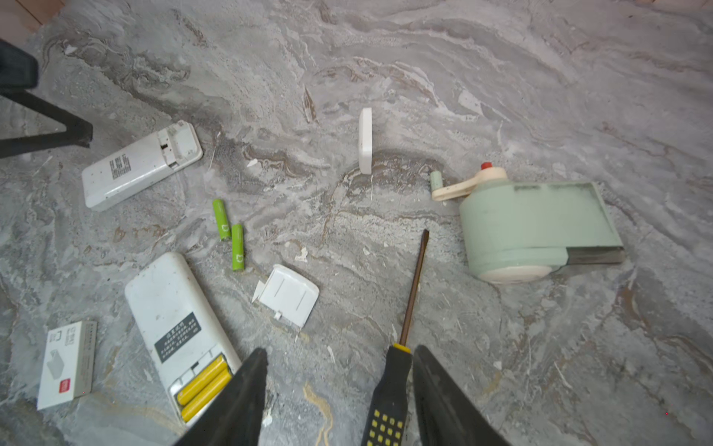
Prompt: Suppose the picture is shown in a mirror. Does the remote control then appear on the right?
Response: yes

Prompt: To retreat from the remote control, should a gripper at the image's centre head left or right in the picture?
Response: right

